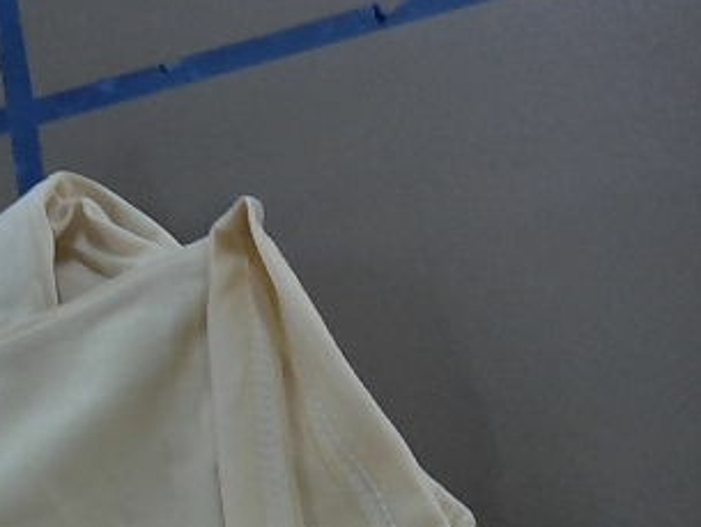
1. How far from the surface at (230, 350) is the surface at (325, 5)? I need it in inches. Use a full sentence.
Taking depth into account, the surface at (325, 5) and the surface at (230, 350) are 5.2 in apart.
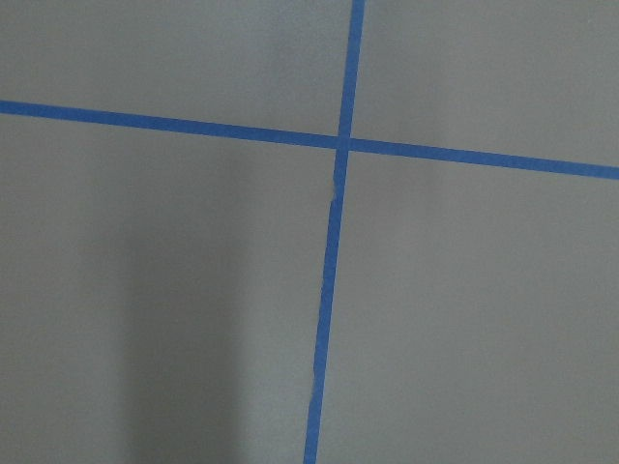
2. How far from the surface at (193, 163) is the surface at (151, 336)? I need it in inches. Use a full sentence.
Taking depth into account, the surface at (151, 336) and the surface at (193, 163) are 5.4 in apart.
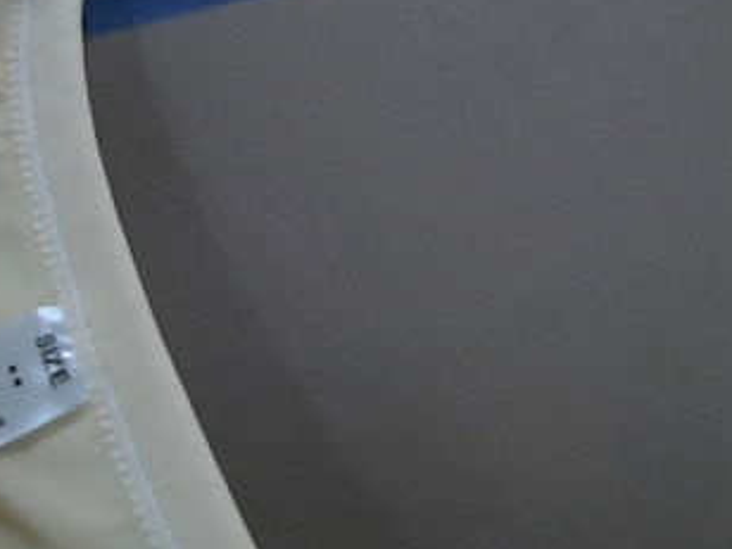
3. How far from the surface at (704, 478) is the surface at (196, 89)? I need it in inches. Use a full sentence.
Taking depth into account, the surface at (196, 89) and the surface at (704, 478) are 5.0 in apart.
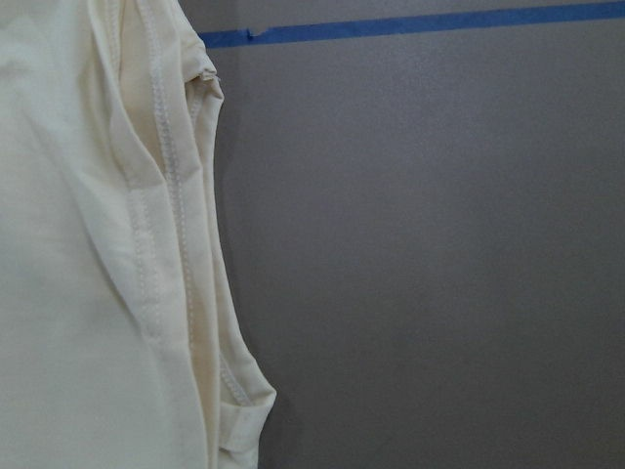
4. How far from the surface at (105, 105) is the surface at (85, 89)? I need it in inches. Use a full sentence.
Taking depth into account, the surface at (85, 89) and the surface at (105, 105) are 0.6 in apart.
